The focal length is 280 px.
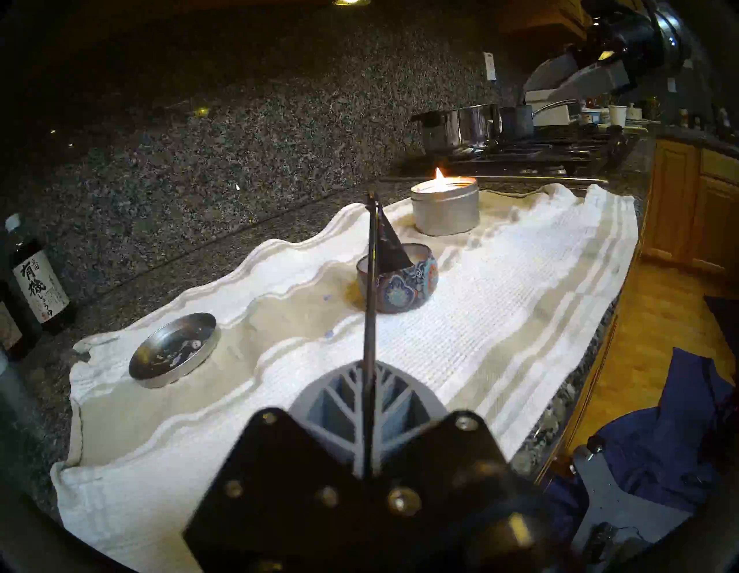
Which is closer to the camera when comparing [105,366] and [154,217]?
[105,366]

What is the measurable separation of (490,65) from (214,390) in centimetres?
140.4

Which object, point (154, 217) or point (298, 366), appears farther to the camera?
point (154, 217)

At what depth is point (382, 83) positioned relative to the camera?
2.348 ft

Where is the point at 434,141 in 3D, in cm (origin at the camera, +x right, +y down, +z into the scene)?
(15.9, -35.1, 65.1)

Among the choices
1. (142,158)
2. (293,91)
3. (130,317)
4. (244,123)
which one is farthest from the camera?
(293,91)

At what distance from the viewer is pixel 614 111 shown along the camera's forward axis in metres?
0.939

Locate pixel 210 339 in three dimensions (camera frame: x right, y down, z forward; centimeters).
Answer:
(-12.8, 4.2, 21.6)

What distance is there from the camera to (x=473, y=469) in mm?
60

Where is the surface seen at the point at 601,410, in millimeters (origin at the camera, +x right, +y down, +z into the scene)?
(888, 469, 921)

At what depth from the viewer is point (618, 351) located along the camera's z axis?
1119 millimetres

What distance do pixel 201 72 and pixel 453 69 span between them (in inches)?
32.17

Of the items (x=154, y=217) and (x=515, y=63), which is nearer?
(x=154, y=217)

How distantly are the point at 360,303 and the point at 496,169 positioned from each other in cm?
47.5

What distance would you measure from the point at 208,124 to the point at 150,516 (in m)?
0.613

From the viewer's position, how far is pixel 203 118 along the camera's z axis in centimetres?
48.1

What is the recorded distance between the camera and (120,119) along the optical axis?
387 millimetres

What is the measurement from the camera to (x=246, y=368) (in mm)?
191

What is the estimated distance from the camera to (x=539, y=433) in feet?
0.382

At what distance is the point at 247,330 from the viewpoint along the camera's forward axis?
0.232 meters

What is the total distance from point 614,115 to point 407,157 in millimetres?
990

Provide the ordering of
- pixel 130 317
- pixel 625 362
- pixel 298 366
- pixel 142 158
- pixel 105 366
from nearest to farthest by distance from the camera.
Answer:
pixel 298 366 → pixel 105 366 → pixel 130 317 → pixel 142 158 → pixel 625 362

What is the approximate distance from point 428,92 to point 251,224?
694mm
